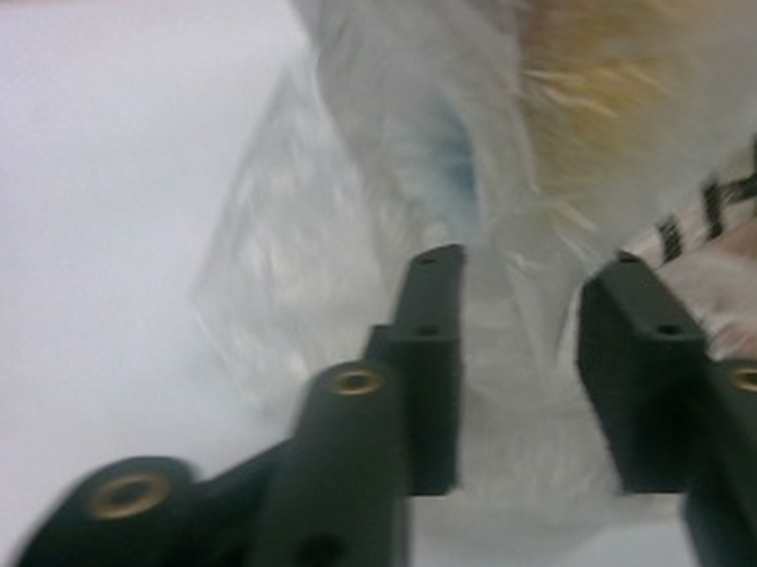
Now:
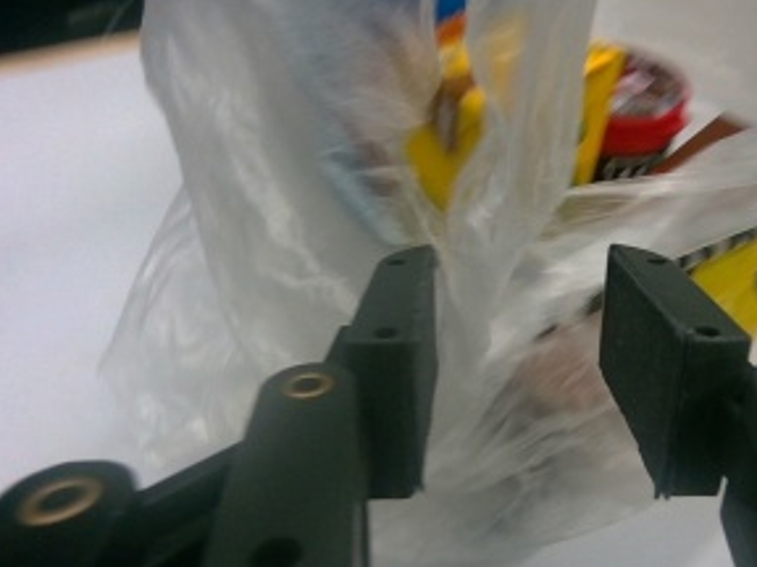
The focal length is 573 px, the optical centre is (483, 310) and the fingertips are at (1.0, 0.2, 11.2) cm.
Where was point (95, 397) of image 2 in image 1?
[188, 320]
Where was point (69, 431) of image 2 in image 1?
[160, 351]
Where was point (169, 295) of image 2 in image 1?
[266, 221]
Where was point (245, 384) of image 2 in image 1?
[343, 323]
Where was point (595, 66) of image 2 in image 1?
out of view
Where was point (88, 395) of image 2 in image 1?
[179, 315]
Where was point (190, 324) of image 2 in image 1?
[287, 255]
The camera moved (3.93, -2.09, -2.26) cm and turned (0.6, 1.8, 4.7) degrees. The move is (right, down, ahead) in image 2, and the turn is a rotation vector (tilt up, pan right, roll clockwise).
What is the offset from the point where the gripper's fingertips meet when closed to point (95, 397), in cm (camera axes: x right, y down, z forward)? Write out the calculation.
Match in image 1: (188, 320)
Lens distortion: small
Without the rotation = (188, 320) rotated by (-0.6, -1.8, -4.7) degrees = (167, 352)
Parallax in x = 167 - 95 = 72 px
Pixels from centre = 167 - 483 = -316 px
Depth = (focal length * move right - pixels from centre * move ahead) / parallax = (573 * 3.93 - (-316) * (-2.26)) / 72 = (2251.89 - 714.16) / 72 = 1537.73 / 72 = 21.4 cm
Right of the camera = (x - centre x) * depth / focal length = (95 - 483) * 21.4 / 573 = -14.5 cm
Down from the camera = (y - centre y) * depth / focal length = (397 - 310) * 21.4 / 573 = 3.2 cm
From the fingertips = (right, down, depth) - fingertips = (-14.5, 3.2, 21.4) - (1.0, 0.2, 11.2) = (-15.5, 3.0, 10.2) cm
Would closing now pinch that exact spot? no
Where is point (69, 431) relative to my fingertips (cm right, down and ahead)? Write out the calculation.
Match in image 1: (160, 351)
Lens distortion: small
Without the rotation = (160, 351) rotated by (-0.6, -1.8, -4.7) degrees = (140, 385)
Parallax in x = 140 - 69 = 71 px
Pixels from centre = 140 - 483 = -343 px
Depth = (focal length * move right - pixels from centre * move ahead) / parallax = (573 * 3.93 - (-343) * (-2.26)) / 71 = (2251.89 - 775.18) / 71 = 1476.71 / 71 = 20.8 cm
Right of the camera ≈ -15.2 cm
Down from the camera ≈ 4.5 cm
From the fingertips = (right, down, depth) - fingertips = (-15.2, 4.5, 20.8) - (1.0, 0.2, 11.2) = (-16.2, 4.3, 9.6) cm
Would closing now pinch that exact spot? no
